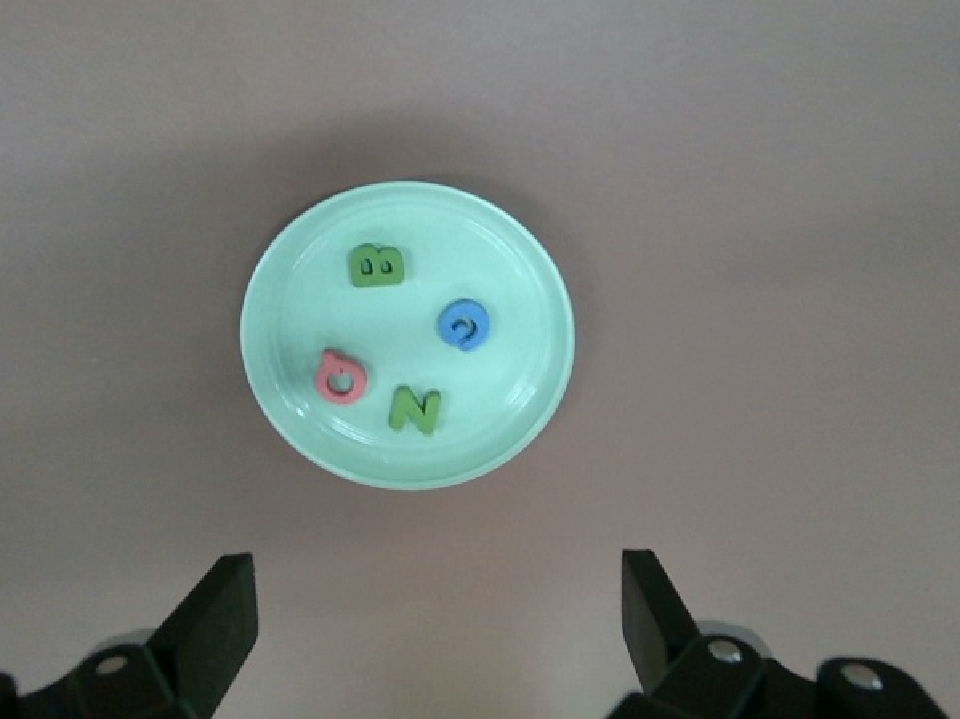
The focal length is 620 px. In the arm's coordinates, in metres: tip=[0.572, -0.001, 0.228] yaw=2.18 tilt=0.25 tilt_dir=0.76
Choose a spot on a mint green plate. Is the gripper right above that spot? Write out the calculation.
Mint green plate: at (463, 247)
Going straight down, the gripper lands at: (443, 300)
Offset right in the picture ≈ 0.013 m
Offset up in the picture ≈ 0.032 m
Picture right, in the arm's axes = (cos(yaw), sin(yaw)) = (cos(2.18), sin(2.18)) = (-0.572, 0.820)
Picture up, in the arm's axes = (-sin(yaw), cos(yaw)) = (-0.820, -0.572)
Move = offset right * picture right + offset up * picture up = 0.013 * (-0.572, 0.820) + 0.032 * (-0.820, -0.572) = (-0.034, -0.008) m
Goal = tip + move = (0.572, -0.001) + (-0.034, -0.008) = (0.538, -0.009) m
Length of the move = sqrt((-0.034)^2 + (-0.008)^2) = 0.035 m
Lined up (within 0.02 m)? 0.035 >= 0.02, so no
